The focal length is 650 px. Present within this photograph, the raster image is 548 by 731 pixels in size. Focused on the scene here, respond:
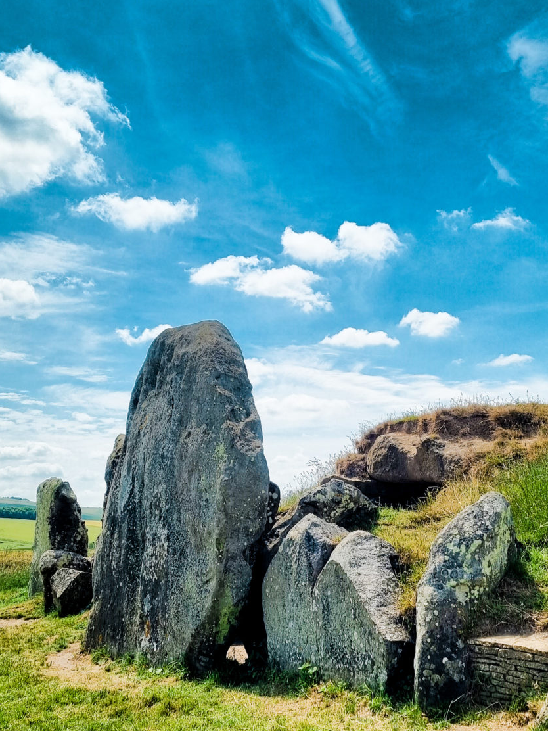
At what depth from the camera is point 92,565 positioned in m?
16.1

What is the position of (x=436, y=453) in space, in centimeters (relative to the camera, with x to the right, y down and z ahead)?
(450, 252, 1772)

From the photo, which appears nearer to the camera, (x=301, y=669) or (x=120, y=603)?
(x=301, y=669)

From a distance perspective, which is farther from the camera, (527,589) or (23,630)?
(23,630)

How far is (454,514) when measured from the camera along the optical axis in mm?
12419

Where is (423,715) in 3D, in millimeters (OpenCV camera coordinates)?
(1713, 4030, 7198)

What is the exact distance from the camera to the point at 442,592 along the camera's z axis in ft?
25.1

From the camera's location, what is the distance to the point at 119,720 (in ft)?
27.2

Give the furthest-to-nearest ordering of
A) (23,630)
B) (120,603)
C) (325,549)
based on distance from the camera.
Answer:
(23,630) → (120,603) → (325,549)

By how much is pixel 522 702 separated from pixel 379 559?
267 cm

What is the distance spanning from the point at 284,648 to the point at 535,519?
4.62 meters

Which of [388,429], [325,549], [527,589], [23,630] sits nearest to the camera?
[527,589]

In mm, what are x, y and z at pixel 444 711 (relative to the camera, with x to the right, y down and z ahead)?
(1954, 3987, 7191)

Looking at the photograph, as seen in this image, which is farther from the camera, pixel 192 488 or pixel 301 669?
pixel 192 488

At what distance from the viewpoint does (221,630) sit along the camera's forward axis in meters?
10.3

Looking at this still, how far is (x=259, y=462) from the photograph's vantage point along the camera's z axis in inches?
433

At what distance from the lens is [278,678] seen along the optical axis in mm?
9390

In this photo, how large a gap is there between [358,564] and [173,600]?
3727mm

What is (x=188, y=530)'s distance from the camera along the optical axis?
11.1 m

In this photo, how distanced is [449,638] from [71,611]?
1197 cm

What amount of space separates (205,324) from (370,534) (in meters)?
5.79

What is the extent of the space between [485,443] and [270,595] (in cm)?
948

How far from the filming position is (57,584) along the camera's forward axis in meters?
16.7
